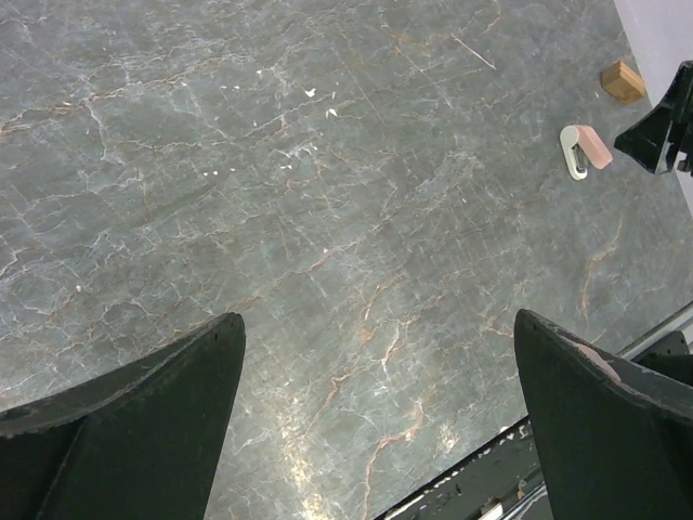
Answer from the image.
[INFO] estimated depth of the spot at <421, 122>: 47 centimeters
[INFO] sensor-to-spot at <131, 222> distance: 33 centimeters
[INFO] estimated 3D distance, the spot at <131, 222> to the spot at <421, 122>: 28 centimeters
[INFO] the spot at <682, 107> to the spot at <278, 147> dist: 35 centimeters
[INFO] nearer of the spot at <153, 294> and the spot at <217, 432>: The spot at <217, 432>
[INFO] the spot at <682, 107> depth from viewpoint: 39 centimeters
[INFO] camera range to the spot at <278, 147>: 39 centimeters
